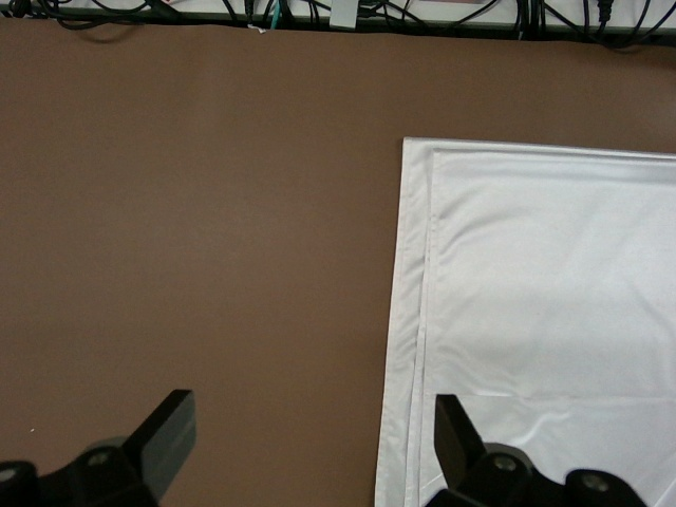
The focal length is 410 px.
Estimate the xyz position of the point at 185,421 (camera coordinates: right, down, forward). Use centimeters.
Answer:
(-5.5, 5.8, 14.3)

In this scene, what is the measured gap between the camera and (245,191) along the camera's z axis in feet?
1.97

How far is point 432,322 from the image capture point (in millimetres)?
591

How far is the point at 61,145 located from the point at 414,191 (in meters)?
0.53

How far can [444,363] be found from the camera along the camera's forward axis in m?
0.59

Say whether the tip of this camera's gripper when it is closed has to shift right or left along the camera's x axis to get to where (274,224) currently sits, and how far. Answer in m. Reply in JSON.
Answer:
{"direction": "left", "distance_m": 0.088}

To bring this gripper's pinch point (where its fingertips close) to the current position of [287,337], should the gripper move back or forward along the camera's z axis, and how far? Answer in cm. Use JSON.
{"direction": "forward", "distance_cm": 43.3}

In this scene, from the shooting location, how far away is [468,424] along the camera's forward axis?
0.13m

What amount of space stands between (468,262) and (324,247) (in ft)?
0.69

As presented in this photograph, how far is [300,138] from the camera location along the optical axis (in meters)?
0.60

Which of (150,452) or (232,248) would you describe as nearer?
(150,452)

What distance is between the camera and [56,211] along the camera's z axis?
60.5 centimetres

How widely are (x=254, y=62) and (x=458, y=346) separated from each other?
1.688 ft

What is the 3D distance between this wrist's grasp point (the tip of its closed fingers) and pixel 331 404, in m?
0.46

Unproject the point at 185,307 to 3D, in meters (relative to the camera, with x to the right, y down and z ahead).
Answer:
(-0.229, 0.073, 0.600)

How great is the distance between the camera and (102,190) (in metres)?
0.60

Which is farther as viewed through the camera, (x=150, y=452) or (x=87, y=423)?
(x=87, y=423)

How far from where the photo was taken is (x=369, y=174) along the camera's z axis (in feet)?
1.96

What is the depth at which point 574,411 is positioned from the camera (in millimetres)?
587

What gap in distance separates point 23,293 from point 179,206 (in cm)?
26.7

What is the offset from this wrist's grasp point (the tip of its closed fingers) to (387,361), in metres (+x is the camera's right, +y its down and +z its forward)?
(0.077, 0.088, 0.428)

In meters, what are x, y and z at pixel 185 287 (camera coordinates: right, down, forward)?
(-0.229, 0.044, 0.601)

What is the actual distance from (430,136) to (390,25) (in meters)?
0.18

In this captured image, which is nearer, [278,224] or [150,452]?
[150,452]

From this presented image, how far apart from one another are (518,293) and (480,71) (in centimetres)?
32.9
